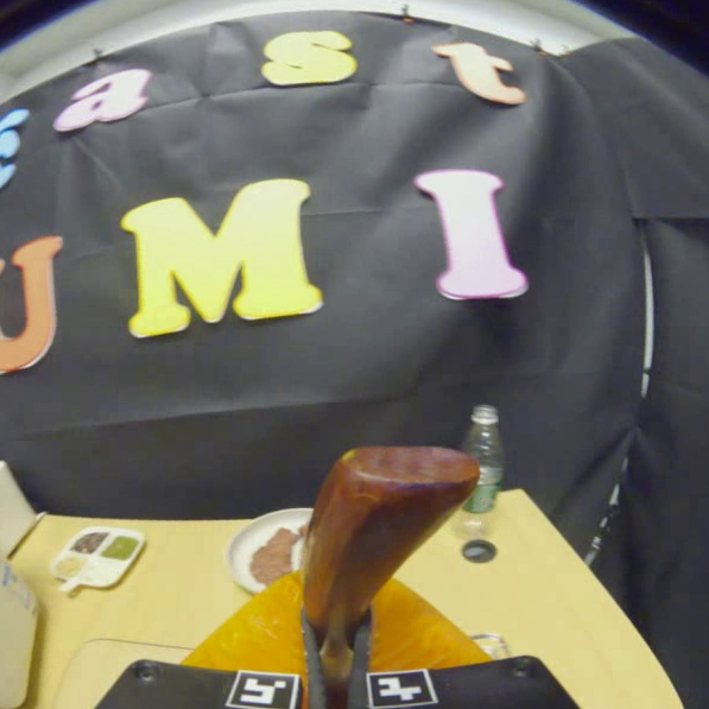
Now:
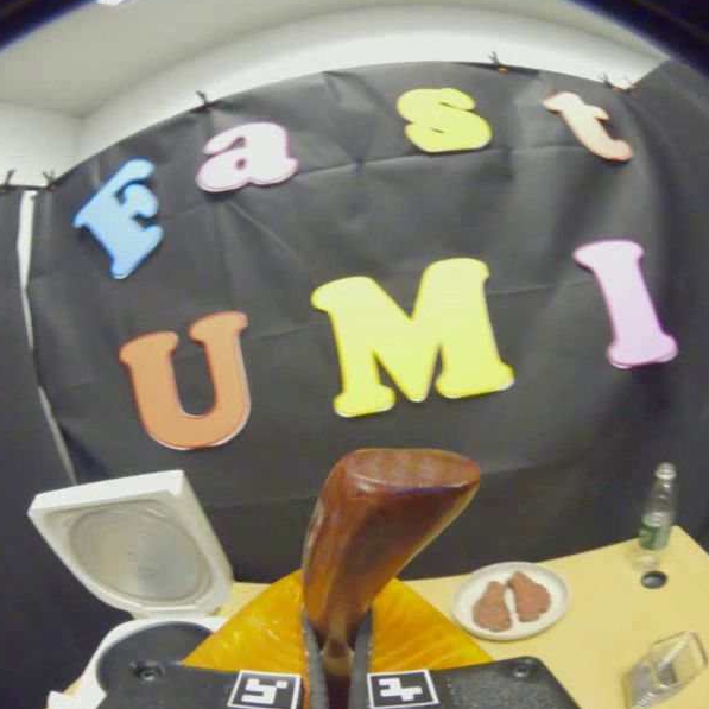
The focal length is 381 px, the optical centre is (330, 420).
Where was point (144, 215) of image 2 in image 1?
[5, 156]
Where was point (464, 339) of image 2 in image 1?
[270, 258]
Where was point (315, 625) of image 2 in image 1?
on the gripper
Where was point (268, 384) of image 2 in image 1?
[74, 305]
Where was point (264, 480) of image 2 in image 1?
[64, 407]
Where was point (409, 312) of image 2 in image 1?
[214, 231]
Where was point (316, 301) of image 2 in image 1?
[125, 222]
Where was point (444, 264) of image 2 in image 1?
[262, 184]
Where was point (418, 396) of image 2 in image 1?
[214, 316]
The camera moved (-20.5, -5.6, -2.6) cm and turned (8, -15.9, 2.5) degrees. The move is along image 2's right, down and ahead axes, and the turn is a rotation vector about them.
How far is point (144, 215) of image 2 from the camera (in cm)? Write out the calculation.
Match in image 1: (5, 156)
Lens distortion: too large to triangulate
Estimated depth ~ 72.1 cm
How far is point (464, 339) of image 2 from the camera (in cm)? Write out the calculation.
Match in image 1: (270, 258)
Lens distortion: too large to triangulate
Estimated depth ~ 69.1 cm
